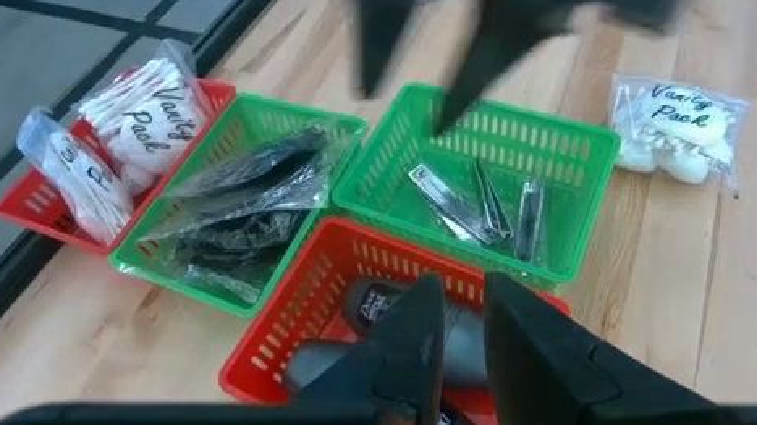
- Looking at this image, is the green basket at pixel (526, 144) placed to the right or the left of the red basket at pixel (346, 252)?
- right
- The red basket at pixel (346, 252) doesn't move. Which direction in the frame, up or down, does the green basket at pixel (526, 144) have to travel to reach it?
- down
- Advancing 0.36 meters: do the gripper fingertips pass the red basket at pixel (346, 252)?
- yes
